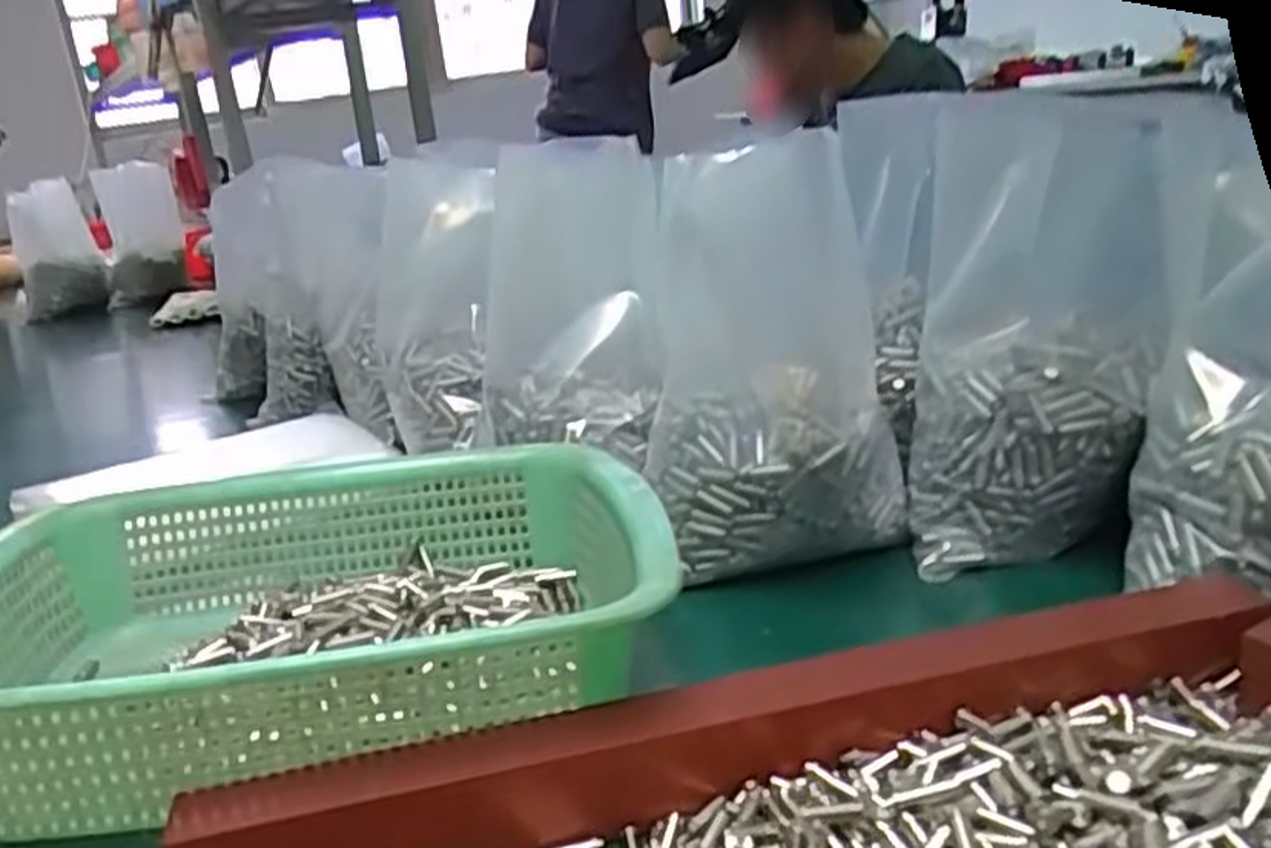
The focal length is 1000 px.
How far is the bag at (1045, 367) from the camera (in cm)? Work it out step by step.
Edges: (1080, 98), (1045, 559)
Actual span ≈ 22.7 cm
Span in the image = √((1080 - 1045)² + (559 - 98)²) = 462 px
Distance from the camera = focal length · actual span / span in the image = 1000 · 22.7 / 462 = 49.1 cm
